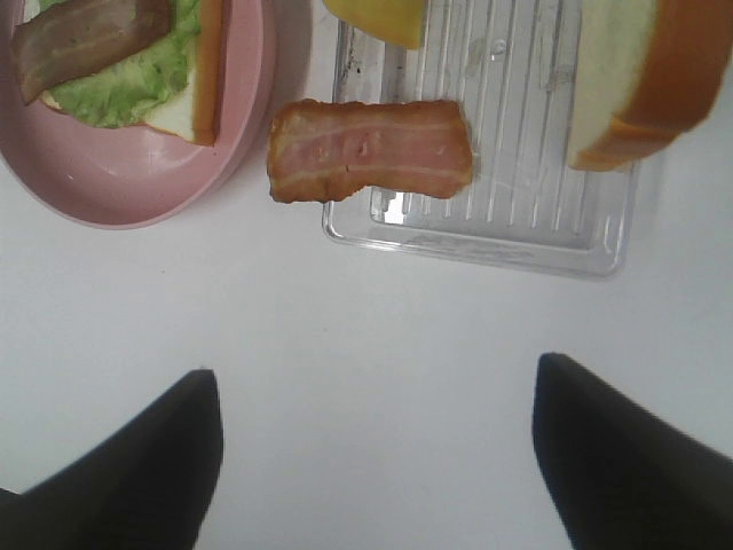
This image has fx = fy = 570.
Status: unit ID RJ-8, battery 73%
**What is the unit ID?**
The unit ID is RJ-8.

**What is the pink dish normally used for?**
Serving food

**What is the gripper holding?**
The gripper isn't holding anything.

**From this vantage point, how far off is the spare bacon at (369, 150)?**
0.288 metres

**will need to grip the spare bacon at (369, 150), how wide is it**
0.041 metres

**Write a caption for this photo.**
Sandwich ingredients and a pink plate sit on a white surface in front of an open gripper.

